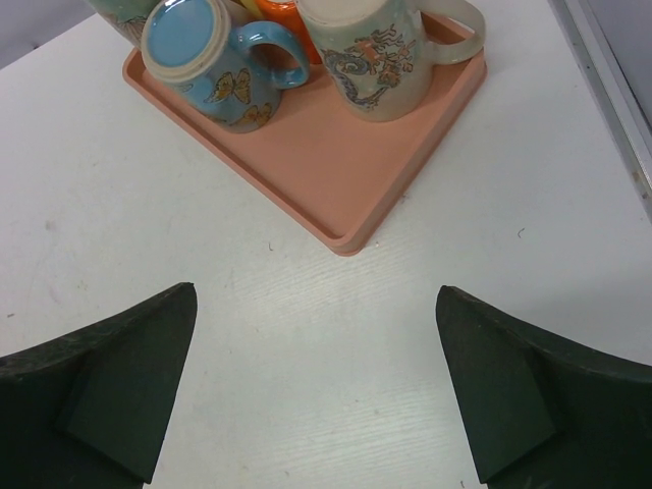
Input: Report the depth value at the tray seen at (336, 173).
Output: Approximately 39.3 centimetres.
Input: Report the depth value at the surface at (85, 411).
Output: Approximately 7.9 centimetres.
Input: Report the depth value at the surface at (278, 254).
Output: Approximately 41.6 centimetres.
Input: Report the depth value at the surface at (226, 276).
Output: Approximately 43.1 centimetres.
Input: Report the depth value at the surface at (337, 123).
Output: Approximately 39.7 centimetres.
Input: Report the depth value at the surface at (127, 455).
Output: Approximately 9.6 centimetres.
